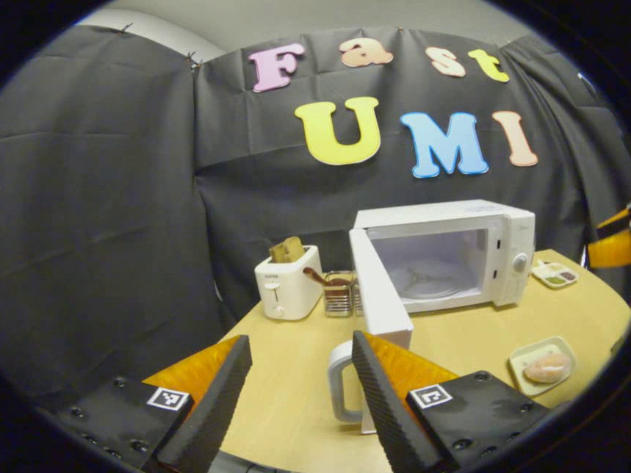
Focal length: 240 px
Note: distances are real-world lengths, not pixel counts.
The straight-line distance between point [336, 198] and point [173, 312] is 0.770 m.
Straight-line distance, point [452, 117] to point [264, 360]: 1.160 m.
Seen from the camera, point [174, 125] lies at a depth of 0.743 m.
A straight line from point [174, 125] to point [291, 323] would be 0.957 m long.
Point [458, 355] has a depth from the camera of 0.327 m.
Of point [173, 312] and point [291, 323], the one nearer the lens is point [291, 323].
